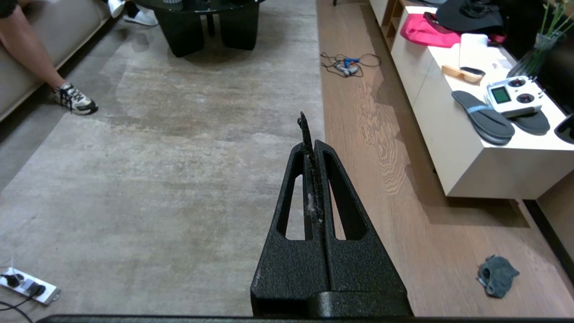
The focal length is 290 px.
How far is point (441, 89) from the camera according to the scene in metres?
1.249

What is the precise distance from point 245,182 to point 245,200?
0.097 meters

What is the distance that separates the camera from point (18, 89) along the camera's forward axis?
57.36 inches

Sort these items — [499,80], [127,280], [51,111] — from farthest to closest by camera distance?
[51,111] → [499,80] → [127,280]

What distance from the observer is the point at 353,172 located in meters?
1.380

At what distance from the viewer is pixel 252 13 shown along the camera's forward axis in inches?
73.04

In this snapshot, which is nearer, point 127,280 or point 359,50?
point 127,280

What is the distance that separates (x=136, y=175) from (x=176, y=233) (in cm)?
37.6

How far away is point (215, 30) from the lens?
7.109ft

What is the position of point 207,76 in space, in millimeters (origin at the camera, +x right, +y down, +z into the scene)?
(-504, -584, 1833)

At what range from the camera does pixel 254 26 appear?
1929mm

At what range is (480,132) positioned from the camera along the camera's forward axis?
984 millimetres

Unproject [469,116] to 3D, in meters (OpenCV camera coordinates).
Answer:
(0.651, -0.185, 1.025)

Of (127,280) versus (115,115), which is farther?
(115,115)

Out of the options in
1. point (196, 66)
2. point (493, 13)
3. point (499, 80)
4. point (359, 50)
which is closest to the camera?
point (499, 80)

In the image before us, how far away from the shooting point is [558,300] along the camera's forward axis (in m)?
1.043

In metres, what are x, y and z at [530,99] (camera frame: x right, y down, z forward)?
(0.865, -0.243, 1.017)

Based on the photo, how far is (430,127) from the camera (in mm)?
1333

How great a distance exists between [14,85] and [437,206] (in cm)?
211.2

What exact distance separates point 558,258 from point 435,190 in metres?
0.504

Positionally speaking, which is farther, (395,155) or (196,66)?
(196,66)

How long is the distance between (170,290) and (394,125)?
1.351 metres

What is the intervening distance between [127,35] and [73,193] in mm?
1428
